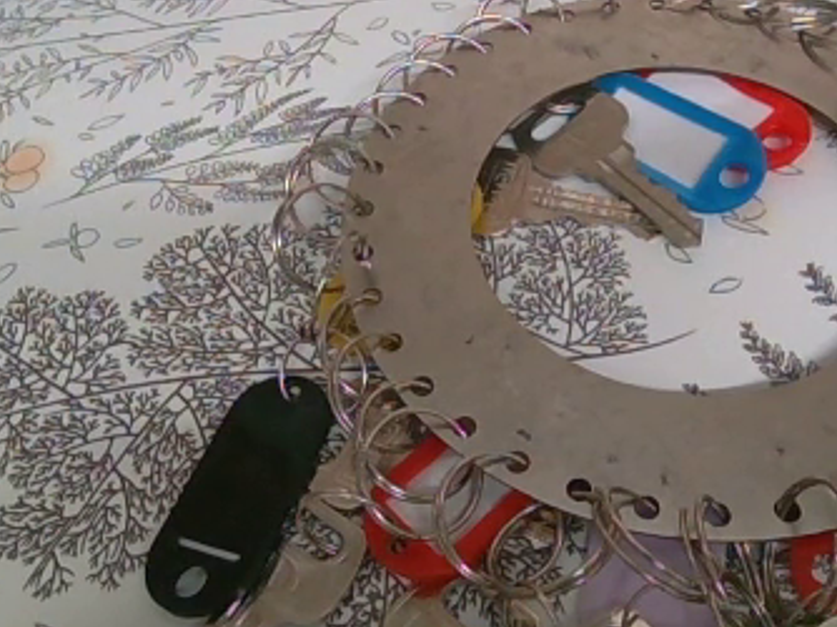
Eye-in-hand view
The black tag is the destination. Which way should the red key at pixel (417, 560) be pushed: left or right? left
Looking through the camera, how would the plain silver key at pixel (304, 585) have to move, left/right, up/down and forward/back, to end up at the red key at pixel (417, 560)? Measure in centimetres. right 1.9 cm, up 0.5 cm and back 0.2 cm
